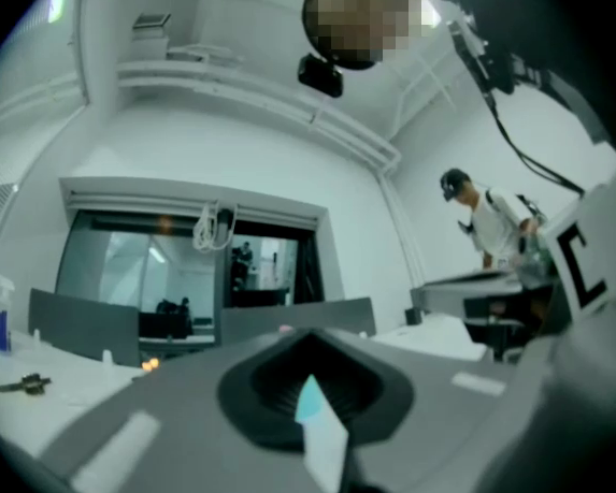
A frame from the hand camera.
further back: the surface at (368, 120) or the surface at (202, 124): the surface at (368, 120)
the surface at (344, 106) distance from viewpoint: 1.83 meters
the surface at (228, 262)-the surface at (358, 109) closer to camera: the surface at (228, 262)
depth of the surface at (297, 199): 1.21 meters
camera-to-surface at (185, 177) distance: 0.85 meters
